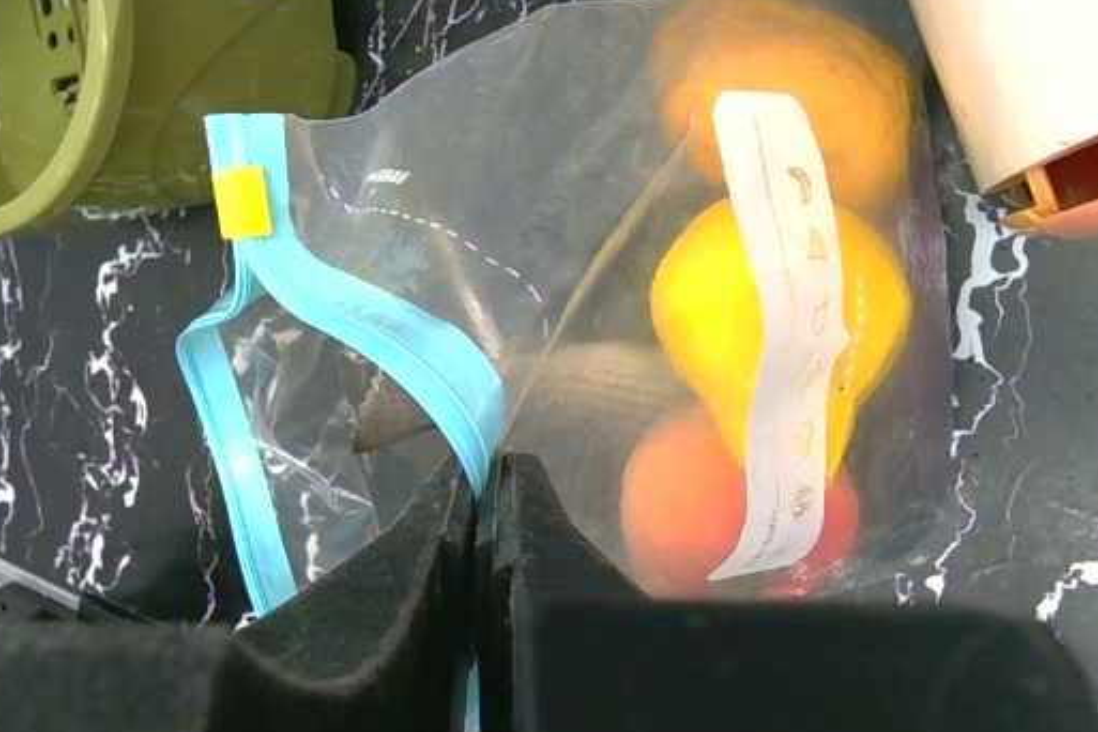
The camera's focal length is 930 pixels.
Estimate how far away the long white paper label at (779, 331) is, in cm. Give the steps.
Real size ≈ 11.6 cm
Opposite edges: (778, 566), (782, 95)
Size in pixels = √((782 - 778)² + (566 - 95)²) = 471 px
Distance = focal length · real size / size in pixels = 930 · 11.6 / 471 = 22.9 cm
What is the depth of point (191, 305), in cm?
51.4
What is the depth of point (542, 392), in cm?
16.8
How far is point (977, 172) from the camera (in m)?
0.206
